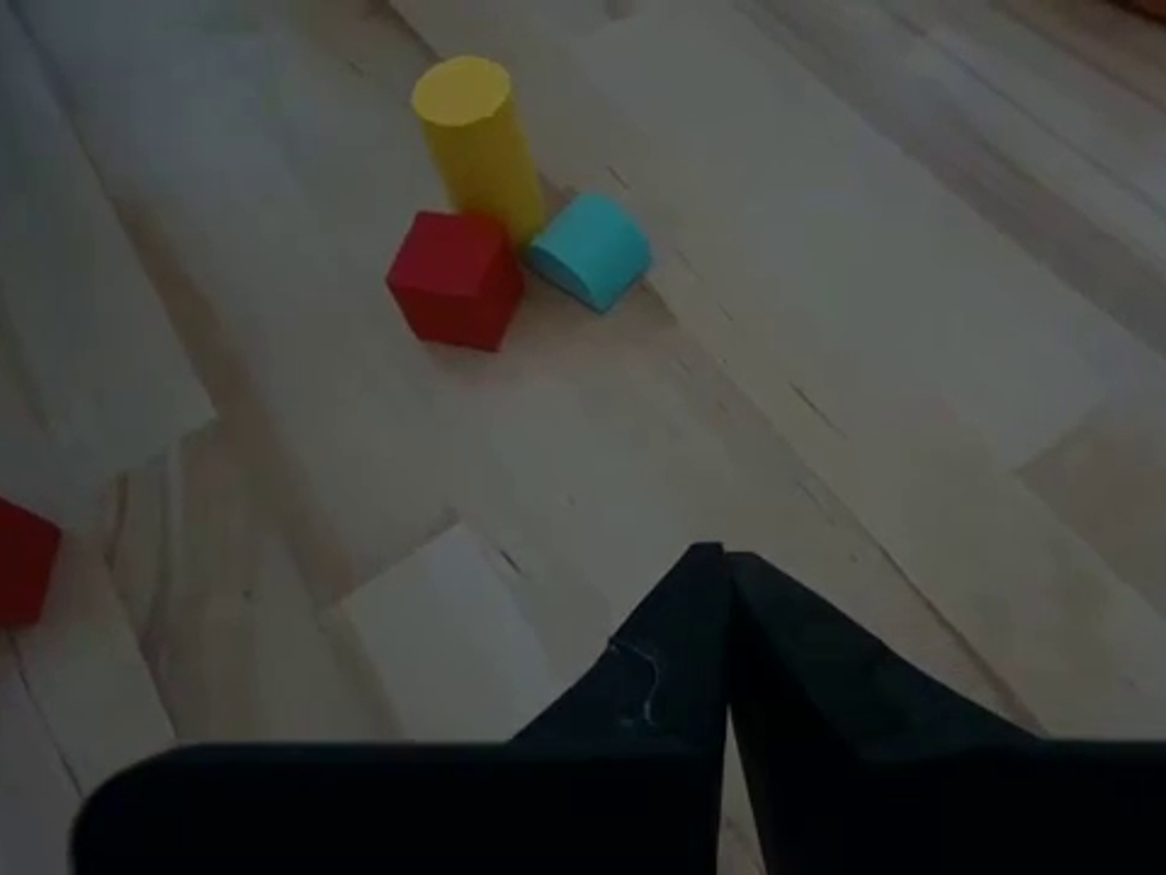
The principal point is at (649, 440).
Prompt: Using a camera-centered coordinate system with x right, y down, z forward, where is the yellow cylinder, in cm?
Response: (-5.7, -10.1, 22.9)

